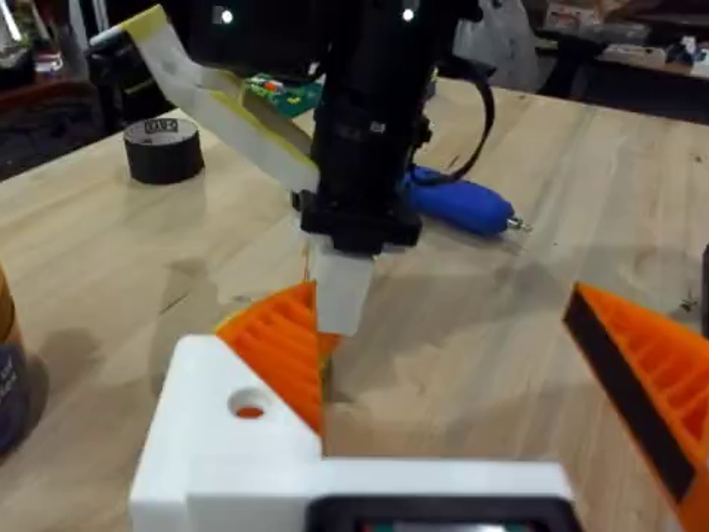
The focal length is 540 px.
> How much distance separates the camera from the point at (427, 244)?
That's 21.0 inches.
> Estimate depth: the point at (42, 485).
Depth: 11.8 inches.
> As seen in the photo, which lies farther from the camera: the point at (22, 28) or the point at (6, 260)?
the point at (22, 28)
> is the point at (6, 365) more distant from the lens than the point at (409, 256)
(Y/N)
N.
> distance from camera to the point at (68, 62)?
52.0 inches from the camera.
